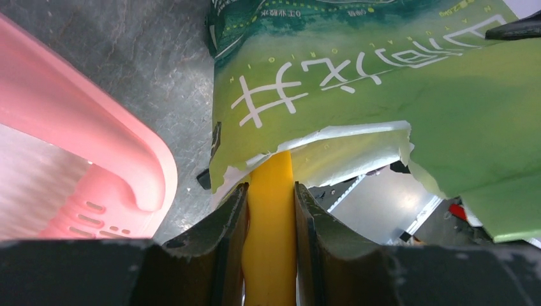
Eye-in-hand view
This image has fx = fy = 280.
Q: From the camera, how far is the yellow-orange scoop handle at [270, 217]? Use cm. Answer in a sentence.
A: Measured from the camera, the yellow-orange scoop handle at [270, 217] is 11.7 cm away.
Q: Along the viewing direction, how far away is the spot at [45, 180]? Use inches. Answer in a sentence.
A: Measured from the camera, the spot at [45, 180] is 10.2 in away.
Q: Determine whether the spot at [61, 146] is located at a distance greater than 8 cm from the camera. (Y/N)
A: Y
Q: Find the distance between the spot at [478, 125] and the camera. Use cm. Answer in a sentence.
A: The spot at [478, 125] lies at roughly 13.6 cm from the camera.
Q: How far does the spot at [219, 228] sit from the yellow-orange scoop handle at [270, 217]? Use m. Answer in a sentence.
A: The straight-line distance between the yellow-orange scoop handle at [270, 217] and the spot at [219, 228] is 0.035 m.
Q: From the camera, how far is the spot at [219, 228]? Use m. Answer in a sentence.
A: Seen from the camera, the spot at [219, 228] lies at a depth of 0.085 m.
